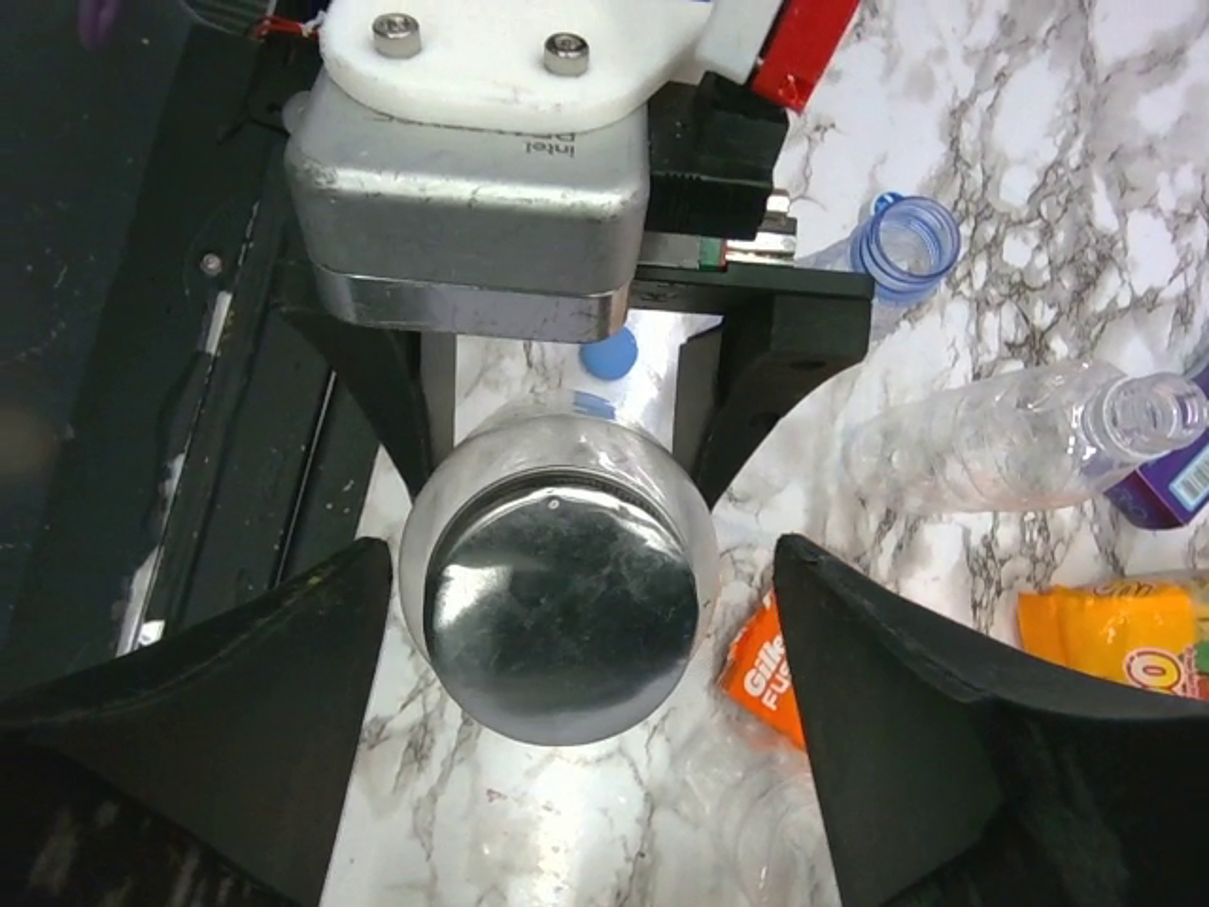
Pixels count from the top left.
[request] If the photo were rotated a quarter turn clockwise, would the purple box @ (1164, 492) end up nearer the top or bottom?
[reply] bottom
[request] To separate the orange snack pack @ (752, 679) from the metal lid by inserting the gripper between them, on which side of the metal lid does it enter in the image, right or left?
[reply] right
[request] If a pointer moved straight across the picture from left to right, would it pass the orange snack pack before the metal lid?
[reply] no
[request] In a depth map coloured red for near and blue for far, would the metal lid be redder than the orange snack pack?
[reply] yes
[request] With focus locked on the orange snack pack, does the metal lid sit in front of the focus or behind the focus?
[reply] in front of the focus
